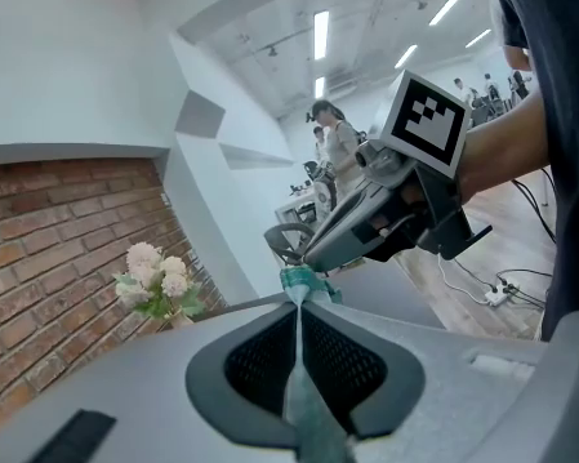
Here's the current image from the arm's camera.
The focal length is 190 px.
In camera coordinates, the surface at 243,237 has a depth of 106 centimeters.
In this image, the depth of the surface at 437,191 is roughly 12 centimeters.
Between the surface at 226,169 and the surface at 139,210, the nearer to the camera turns out to be the surface at 139,210.
Along the camera's viewing axis, the surface at 413,52 is 270 centimeters out.
Of the surface at 156,292 and the surface at 270,145, the camera is closer to the surface at 156,292.
